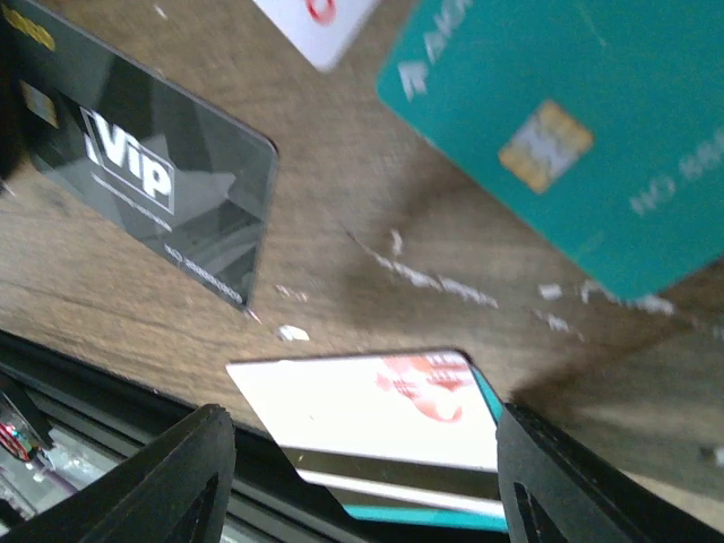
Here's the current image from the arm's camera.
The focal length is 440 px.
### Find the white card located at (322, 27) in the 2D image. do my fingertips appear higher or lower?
lower

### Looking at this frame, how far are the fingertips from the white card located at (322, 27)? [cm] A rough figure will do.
8 cm

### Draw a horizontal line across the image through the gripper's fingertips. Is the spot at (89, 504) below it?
yes

